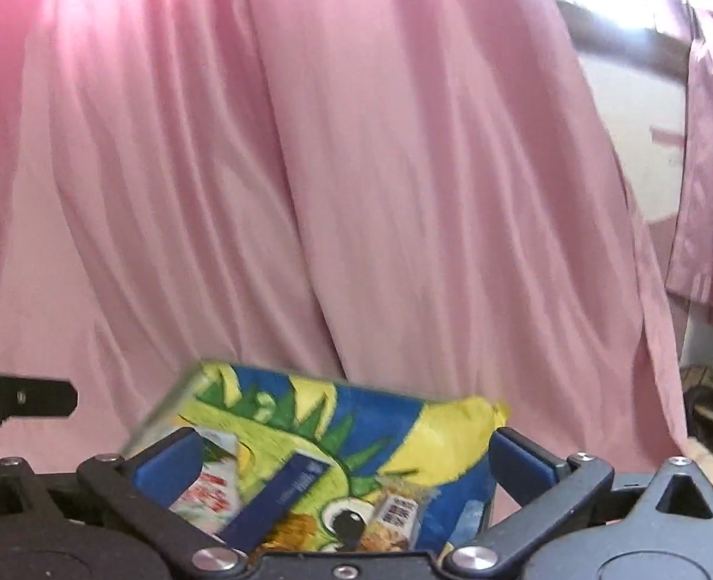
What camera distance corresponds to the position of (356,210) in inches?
16.13

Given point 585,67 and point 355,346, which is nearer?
point 355,346

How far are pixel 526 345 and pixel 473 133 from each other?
0.678 ft

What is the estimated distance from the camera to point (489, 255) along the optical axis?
40.5cm

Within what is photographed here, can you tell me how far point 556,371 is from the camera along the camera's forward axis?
0.38 meters

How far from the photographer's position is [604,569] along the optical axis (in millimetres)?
46

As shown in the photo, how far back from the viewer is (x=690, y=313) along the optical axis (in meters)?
0.53

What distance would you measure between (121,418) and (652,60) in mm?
868

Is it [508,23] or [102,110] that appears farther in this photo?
[102,110]

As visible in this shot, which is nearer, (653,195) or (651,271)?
(651,271)

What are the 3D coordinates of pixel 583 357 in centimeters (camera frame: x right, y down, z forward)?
(21.4, 6.0, 37.6)

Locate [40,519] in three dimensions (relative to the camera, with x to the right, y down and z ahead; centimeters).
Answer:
(-5.2, 3.7, 5.2)

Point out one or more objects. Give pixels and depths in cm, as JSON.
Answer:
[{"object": "golden-brown snack wrapper", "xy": [388, 527], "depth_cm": 30.0}]

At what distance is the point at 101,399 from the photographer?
47.8cm

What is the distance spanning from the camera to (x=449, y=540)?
302 millimetres

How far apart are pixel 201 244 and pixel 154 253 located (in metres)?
0.06

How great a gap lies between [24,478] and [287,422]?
39.7 centimetres

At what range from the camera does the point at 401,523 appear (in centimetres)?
30.3
